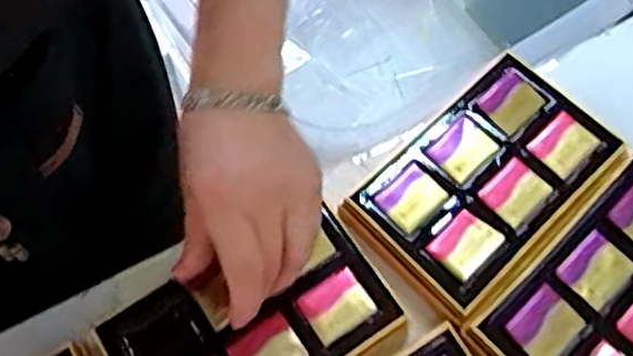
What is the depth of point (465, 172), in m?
0.441
